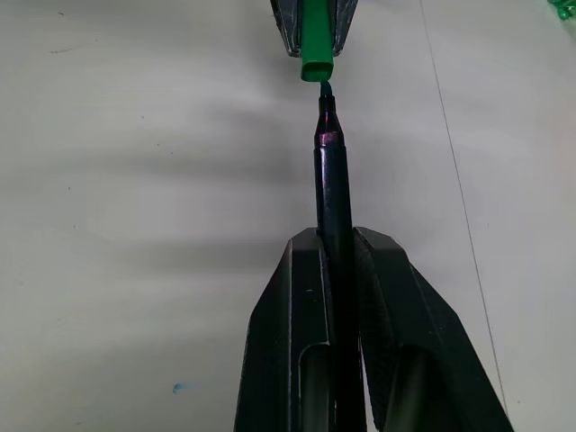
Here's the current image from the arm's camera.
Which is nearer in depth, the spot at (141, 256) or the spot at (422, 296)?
The spot at (422, 296).

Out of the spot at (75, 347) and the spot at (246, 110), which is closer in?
The spot at (75, 347).

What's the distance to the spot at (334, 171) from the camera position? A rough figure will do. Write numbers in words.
Ten centimetres.

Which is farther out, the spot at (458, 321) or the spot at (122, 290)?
The spot at (122, 290).

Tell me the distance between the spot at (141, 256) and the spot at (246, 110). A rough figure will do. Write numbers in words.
Ten centimetres.

